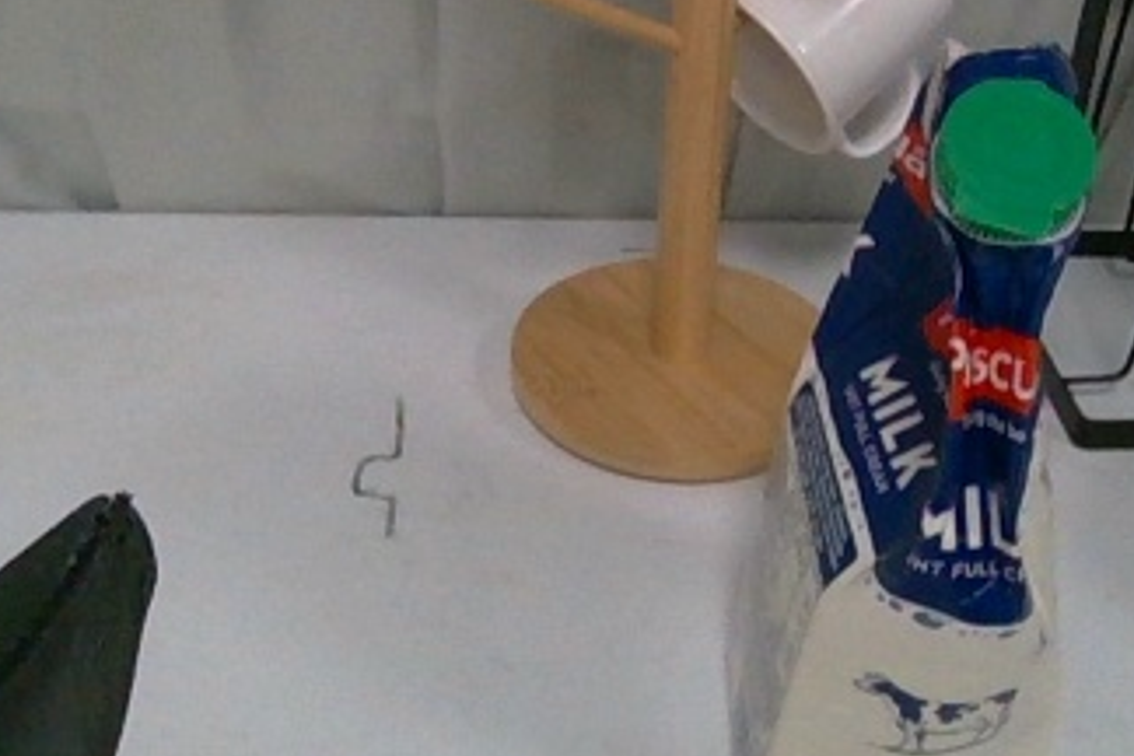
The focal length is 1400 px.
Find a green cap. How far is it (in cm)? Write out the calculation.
Location: (1020, 152)
Endpoints: (939, 161), (1093, 161)
Span in pixels = 1093 - 939 = 154 px
True span ≈ 2.9 cm
Distance = focal length · true span / span in pixels = 1400 · 2.9 / 154 = 26.4 cm
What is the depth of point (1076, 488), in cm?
48.4
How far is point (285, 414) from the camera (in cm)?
51.1
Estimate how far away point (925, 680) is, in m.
0.300
